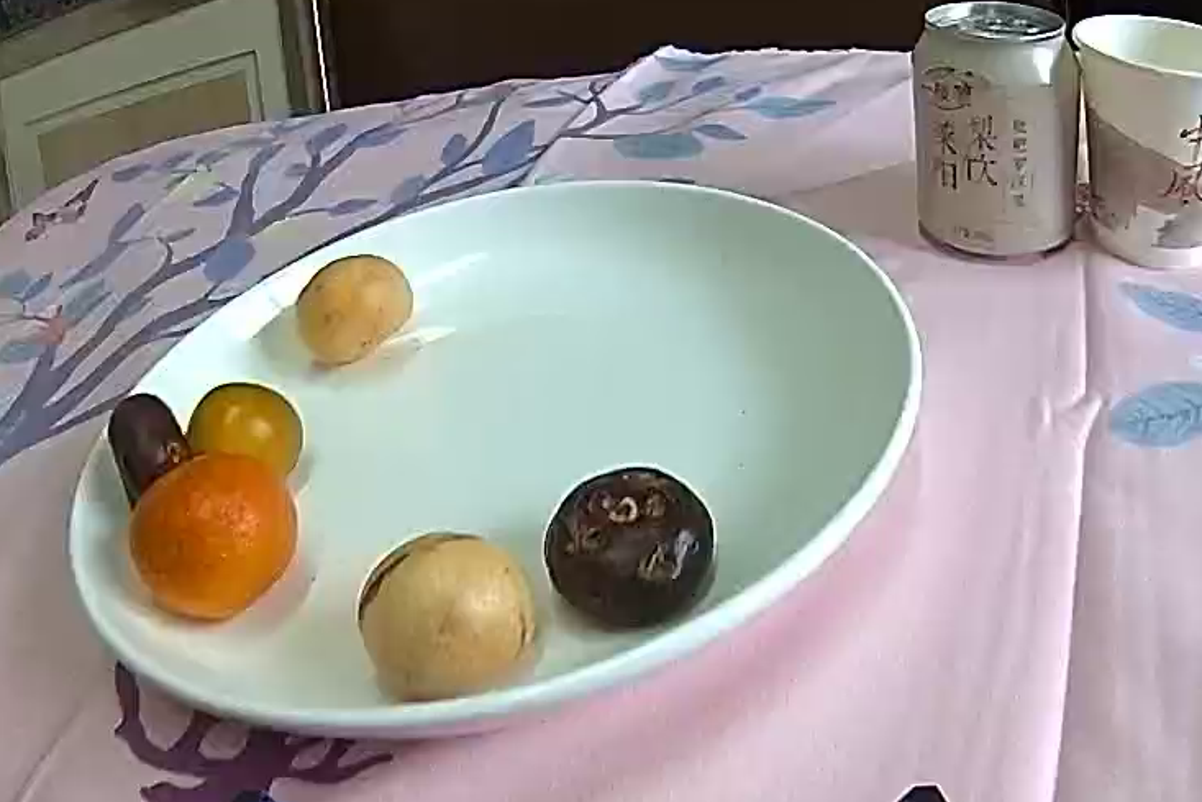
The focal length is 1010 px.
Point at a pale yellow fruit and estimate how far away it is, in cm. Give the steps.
Position in the image: (355, 302)
Opposite edges: (304, 341), (398, 270)
Size in pixels = √((398 - 304)² + (341 - 270)²) = 118 px
True size ≈ 4.1 cm
Depth = focal length × true size / size in pixels = 1010 × 4.1 / 118 = 35.1 cm
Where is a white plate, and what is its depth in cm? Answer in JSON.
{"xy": [719, 340], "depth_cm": 33.0}
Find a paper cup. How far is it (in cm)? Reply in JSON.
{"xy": [1165, 87], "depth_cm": 27.7}
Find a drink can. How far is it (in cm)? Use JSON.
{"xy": [992, 66], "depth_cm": 30.6}
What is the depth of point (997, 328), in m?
0.322
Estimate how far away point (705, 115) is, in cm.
49.0
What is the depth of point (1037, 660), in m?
0.222
